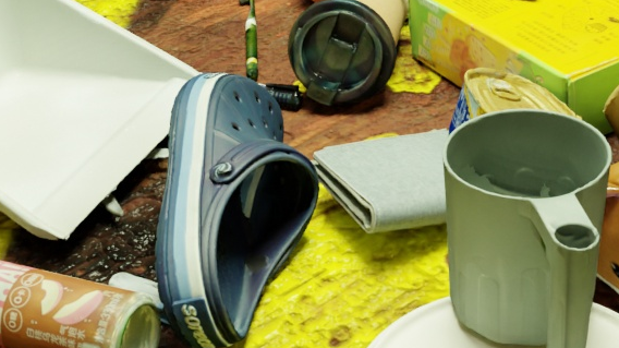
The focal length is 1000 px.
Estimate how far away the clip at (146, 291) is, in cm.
67.2
